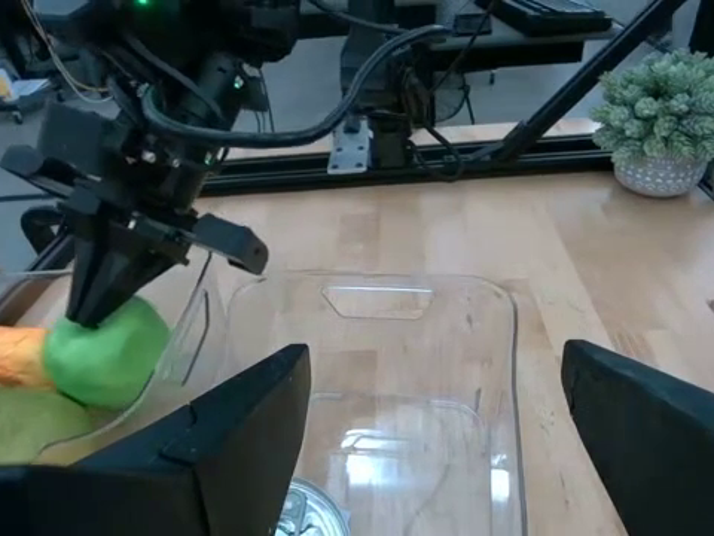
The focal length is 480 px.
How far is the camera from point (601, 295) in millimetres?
397

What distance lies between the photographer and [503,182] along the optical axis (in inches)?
22.44

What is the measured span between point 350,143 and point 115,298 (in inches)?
15.53

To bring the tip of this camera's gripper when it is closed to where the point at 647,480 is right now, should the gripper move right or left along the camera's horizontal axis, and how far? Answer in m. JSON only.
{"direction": "right", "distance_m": 0.029}

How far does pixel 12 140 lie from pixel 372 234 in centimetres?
364.4

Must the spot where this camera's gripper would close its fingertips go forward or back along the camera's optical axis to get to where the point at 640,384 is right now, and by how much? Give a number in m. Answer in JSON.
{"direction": "back", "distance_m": 0.033}

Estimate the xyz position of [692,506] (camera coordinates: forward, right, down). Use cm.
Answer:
(6.3, 4.7, 3.3)

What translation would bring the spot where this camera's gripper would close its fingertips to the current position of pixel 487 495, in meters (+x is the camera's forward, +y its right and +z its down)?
(0.169, 0.059, 0.114)

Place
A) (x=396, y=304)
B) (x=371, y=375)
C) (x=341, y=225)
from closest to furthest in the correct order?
(x=371, y=375) < (x=396, y=304) < (x=341, y=225)

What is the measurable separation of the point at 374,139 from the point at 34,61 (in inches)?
163.91

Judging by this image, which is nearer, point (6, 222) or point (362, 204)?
point (362, 204)

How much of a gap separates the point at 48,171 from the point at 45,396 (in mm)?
146

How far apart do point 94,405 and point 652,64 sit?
0.573 m

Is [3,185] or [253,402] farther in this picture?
[3,185]

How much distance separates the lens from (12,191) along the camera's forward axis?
2.680 m

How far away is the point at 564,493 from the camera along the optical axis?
0.270m

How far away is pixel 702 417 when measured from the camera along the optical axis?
63mm

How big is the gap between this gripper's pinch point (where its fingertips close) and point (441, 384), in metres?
0.249

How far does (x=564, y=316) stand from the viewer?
1.258ft

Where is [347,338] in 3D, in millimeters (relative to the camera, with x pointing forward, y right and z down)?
(395, -7, 58)

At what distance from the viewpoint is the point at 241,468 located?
72mm

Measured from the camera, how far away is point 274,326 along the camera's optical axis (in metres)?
0.418

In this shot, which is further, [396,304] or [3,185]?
[3,185]

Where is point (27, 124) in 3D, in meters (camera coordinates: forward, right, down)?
(3.527, -2.296, -1.005)

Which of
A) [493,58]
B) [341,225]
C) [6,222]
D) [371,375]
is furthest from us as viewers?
[6,222]

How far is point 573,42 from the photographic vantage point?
85.1 centimetres

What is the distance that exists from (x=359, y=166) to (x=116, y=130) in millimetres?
338
